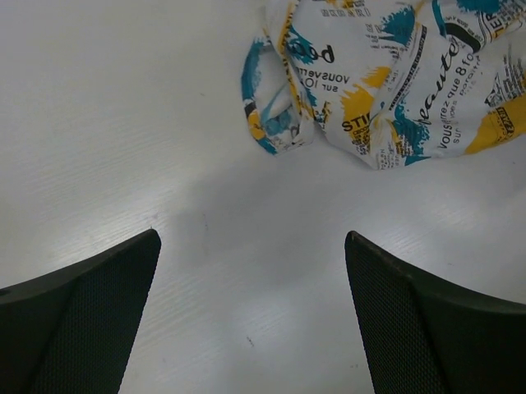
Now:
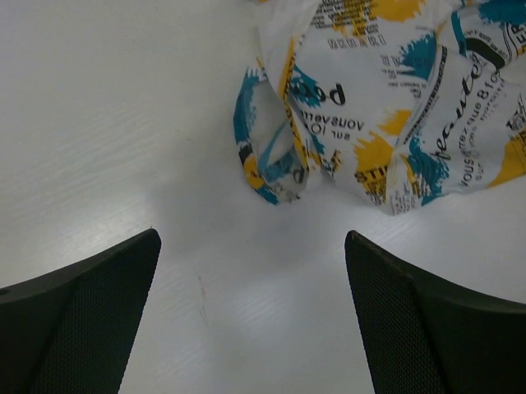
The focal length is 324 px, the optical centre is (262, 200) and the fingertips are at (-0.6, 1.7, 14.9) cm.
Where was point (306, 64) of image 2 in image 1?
[302, 28]
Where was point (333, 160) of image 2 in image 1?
[323, 111]
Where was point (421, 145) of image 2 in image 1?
[405, 113]
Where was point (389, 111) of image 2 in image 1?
[371, 67]
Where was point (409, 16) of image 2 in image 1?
out of view
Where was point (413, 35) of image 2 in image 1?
[393, 9]
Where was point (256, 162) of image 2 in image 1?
[259, 116]
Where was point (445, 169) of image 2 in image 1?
[425, 131]
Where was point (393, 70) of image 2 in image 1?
[375, 35]
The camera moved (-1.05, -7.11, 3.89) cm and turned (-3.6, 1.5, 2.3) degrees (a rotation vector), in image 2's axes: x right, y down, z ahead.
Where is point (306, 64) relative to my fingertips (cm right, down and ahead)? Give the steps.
Match in image 1: (302, 28)
Lens distortion: small
Without the rotation = (302, 28) rotated by (3.6, -1.5, -2.3) degrees = (287, 0)
Shift in y = 0 - 64 = -64 px
Pixels from centre = 0 - 200 = -200 px
Depth = (focal length * move down - pixels from centre * move ahead) / shift = (324 * (-7.11) - (-200) * 3.89) / (-64) = (-2303.64 - (-778)) / (-64) = -1525.64 / (-64) = 23.8 cm
Right of the camera = (x - centre x) * depth / focal length = (306 - 262) * 23.8 / 324 = 3.2 cm
Down from the camera = (y - centre y) * depth / focal length = (64 - 200) * 23.8 / 324 = -10.0 cm
From the fingertips = (right, down, depth) - fingertips = (3.2, -10.0, 23.8) - (-0.6, 1.7, 14.9) = (3.8, -11.7, 8.9) cm
Between the fingers? no
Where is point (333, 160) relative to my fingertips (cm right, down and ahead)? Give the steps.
Match in image 1: (323, 111)
Lens distortion: small
Without the rotation = (323, 111) rotated by (3.6, -1.5, -2.3) degrees = (311, 87)
Shift in y = 87 - 160 = -73 px
Pixels from centre = 87 - 200 = -113 px
Depth = (focal length * move down - pixels from centre * move ahead) / shift = (324 * (-7.11) - (-113) * 3.89) / (-73) = (-2303.64 - (-439.57)) / (-73) = -1864.07 / (-73) = 25.5 cm
Right of the camera = (x - centre x) * depth / focal length = (333 - 262) * 25.5 / 324 = 5.6 cm
Down from the camera = (y - centre y) * depth / focal length = (160 - 200) * 25.5 / 324 = -3.1 cm
From the fingertips = (right, down, depth) - fingertips = (5.6, -3.1, 25.5) - (-0.6, 1.7, 14.9) = (6.2, -4.8, 10.6) cm
Between the fingers? no
